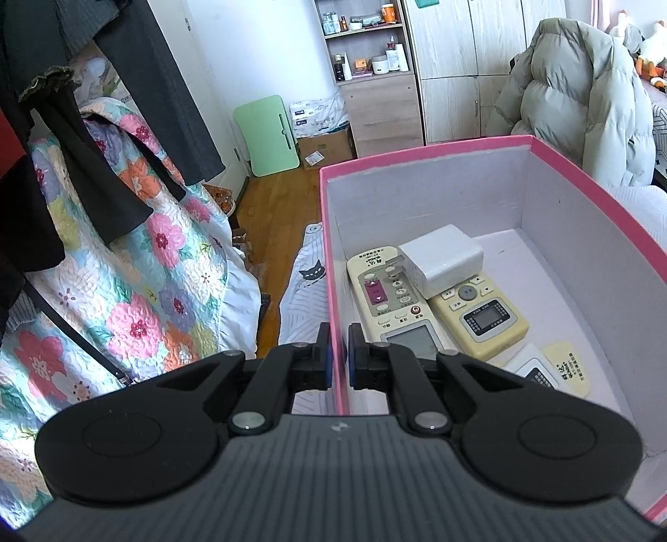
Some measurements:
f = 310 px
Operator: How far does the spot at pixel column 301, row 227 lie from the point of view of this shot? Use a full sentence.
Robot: The camera's distance to the spot at pixel column 301, row 227 comes out to 166.9 centimeters.
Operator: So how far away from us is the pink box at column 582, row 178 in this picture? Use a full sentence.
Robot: The distance between the lens and the pink box at column 582, row 178 is 17.5 centimeters.
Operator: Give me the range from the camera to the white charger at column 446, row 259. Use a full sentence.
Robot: The z-distance from the camera to the white charger at column 446, row 259 is 22.6 centimeters.
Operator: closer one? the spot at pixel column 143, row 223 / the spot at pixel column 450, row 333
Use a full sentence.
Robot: Between the spot at pixel column 143, row 223 and the spot at pixel column 450, row 333, the one more in the foreground is the spot at pixel column 450, row 333.
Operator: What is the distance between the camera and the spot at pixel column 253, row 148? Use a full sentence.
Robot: Relative to the camera, the spot at pixel column 253, row 148 sits at a depth of 218.4 centimeters.
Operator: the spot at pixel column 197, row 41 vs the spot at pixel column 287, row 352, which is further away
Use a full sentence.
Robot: Of the pair the spot at pixel column 197, row 41 and the spot at pixel column 287, row 352, the one farther out is the spot at pixel column 197, row 41.
